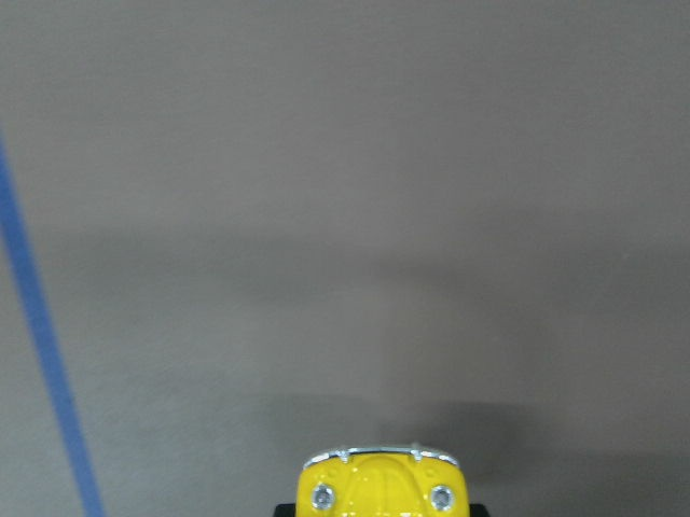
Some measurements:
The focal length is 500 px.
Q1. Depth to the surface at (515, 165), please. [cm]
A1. 16.0 cm

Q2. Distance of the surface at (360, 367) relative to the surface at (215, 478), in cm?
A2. 8.9 cm

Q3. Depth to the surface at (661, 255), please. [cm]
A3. 16.9 cm

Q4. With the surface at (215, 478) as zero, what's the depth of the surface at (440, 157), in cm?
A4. -6.0 cm

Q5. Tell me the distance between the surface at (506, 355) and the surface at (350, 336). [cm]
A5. 5.9 cm

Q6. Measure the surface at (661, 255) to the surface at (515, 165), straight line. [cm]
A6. 6.1 cm

